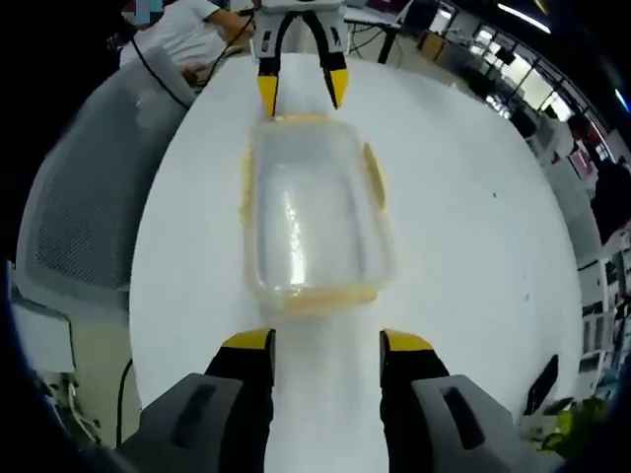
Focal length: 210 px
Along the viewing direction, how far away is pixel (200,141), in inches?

10.0

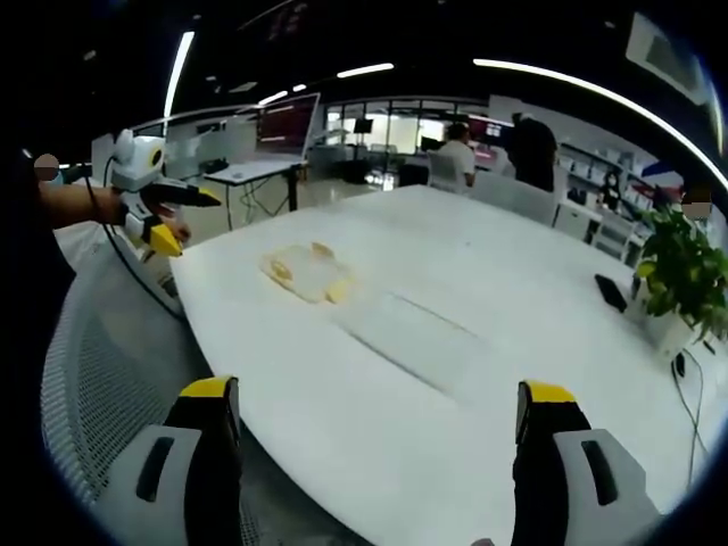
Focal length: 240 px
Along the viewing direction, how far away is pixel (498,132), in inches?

109.5

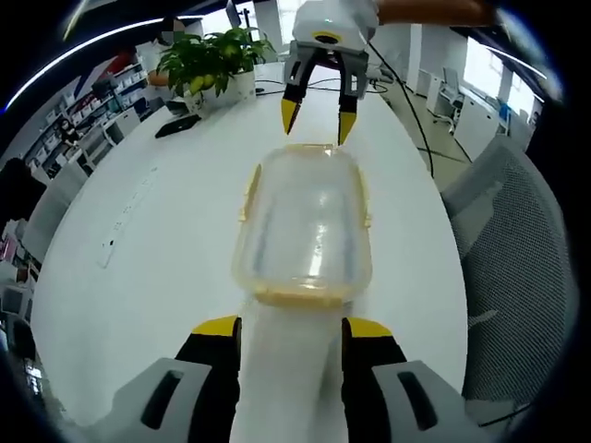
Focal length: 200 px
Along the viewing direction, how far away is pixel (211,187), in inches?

12.1

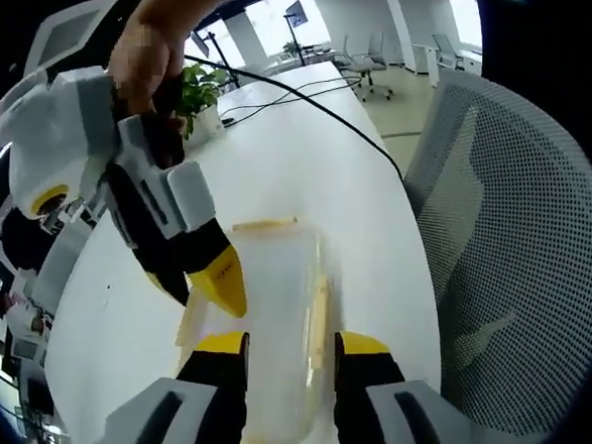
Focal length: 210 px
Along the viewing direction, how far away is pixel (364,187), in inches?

11.5

